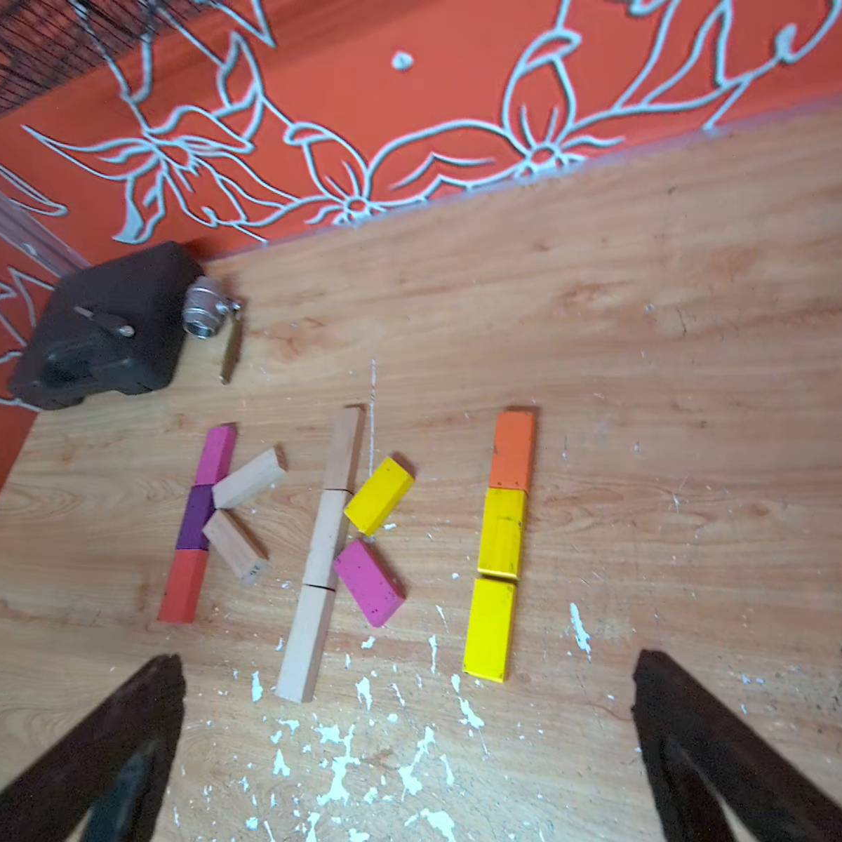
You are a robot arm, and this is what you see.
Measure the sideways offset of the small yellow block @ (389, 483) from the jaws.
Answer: left 2.1 cm
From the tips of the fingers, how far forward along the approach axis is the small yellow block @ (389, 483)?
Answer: about 27.1 cm
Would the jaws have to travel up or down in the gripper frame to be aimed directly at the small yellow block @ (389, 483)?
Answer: down
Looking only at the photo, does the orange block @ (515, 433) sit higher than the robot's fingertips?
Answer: yes
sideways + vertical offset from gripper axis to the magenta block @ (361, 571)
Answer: left 4.1 cm; down 18.6 cm
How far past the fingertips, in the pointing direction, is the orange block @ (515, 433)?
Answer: about 26.9 cm
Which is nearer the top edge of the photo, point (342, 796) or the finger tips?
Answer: the finger tips
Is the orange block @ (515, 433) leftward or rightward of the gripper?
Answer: right
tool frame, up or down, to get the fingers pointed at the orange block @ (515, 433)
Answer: down
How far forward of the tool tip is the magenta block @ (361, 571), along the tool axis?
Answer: about 22.0 cm
